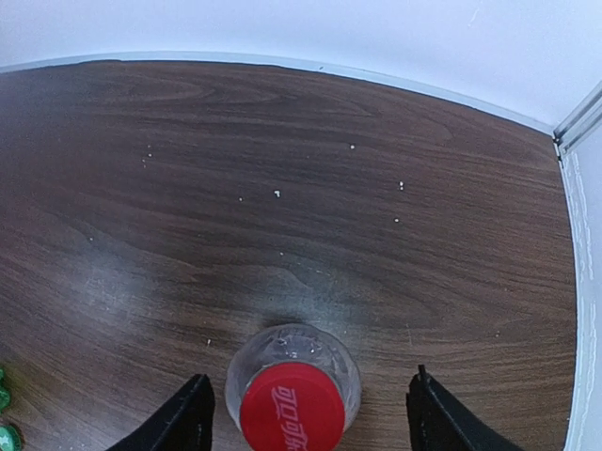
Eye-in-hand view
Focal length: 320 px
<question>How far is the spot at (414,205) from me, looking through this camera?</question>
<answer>279 millimetres</answer>
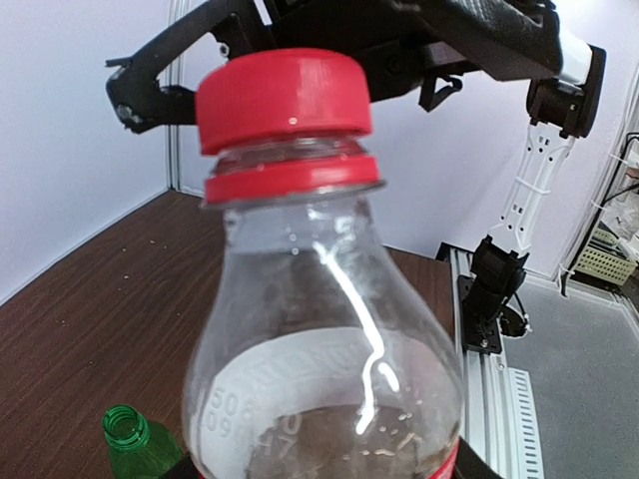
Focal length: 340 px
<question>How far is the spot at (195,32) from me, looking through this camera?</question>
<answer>89 millimetres</answer>
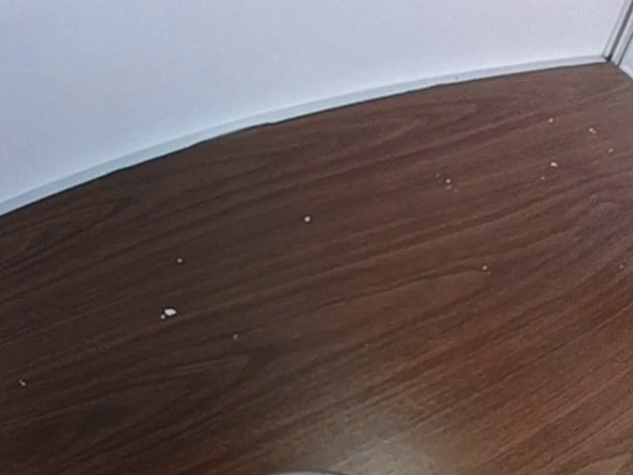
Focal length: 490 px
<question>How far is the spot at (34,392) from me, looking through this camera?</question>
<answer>301 millimetres</answer>
